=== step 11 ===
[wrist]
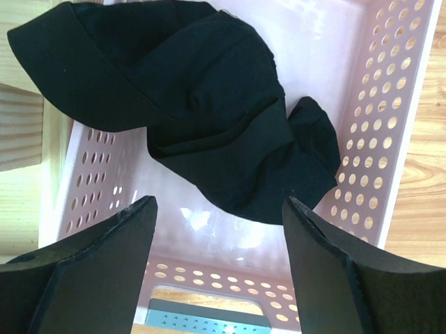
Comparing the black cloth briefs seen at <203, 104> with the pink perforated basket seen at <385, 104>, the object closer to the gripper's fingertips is the black cloth briefs.
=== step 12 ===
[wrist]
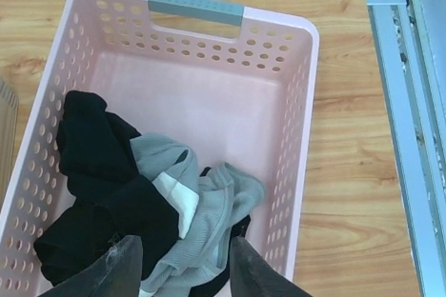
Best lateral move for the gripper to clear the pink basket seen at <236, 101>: left.
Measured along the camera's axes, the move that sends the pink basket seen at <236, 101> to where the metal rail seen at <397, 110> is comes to 6.8 inches right, 0.2 inches down and 0.9 inches forward.
